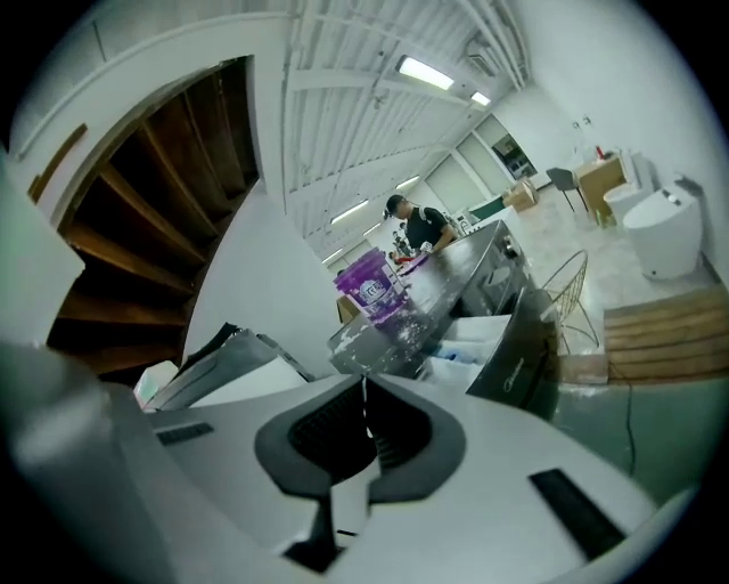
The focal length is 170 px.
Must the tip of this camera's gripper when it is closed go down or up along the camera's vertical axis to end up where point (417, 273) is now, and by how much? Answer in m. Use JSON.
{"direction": "up", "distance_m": 0.110}

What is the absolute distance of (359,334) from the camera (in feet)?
1.570

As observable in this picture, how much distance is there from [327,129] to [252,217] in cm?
138.0

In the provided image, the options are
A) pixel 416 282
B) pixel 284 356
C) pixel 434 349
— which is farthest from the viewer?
pixel 284 356

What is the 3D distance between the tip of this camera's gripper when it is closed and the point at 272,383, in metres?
0.324

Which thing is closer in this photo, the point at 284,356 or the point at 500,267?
the point at 500,267

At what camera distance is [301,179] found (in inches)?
85.08

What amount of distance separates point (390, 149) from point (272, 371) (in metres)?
3.882

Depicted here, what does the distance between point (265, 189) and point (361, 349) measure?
6.602 feet

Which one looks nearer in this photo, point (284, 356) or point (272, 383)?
point (272, 383)

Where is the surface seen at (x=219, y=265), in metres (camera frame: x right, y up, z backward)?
(-1.289, 0.206, -1.261)

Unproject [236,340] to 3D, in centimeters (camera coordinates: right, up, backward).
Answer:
(-33.1, -13.6, -37.7)

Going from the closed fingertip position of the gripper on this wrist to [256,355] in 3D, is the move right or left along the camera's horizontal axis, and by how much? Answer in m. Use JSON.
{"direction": "left", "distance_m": 0.243}

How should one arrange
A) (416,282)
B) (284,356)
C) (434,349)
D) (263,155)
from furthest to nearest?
(263,155), (284,356), (416,282), (434,349)

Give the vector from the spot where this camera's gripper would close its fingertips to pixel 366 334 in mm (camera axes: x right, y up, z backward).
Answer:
(13, -68, -332)

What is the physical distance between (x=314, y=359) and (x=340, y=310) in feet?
2.007

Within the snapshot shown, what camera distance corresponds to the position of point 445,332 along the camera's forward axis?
11.09 inches

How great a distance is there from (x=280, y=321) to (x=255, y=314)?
227 millimetres

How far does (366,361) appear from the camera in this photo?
0.306 metres

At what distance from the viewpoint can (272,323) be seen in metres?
1.385

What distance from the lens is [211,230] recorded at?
1.134 m

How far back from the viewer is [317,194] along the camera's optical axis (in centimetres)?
273.1

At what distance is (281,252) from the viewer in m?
1.547

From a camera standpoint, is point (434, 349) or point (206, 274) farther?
point (206, 274)

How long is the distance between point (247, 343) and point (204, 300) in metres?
1.340

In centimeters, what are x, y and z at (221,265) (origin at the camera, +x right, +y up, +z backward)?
(-127.1, 20.7, -127.3)

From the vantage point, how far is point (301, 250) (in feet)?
5.376
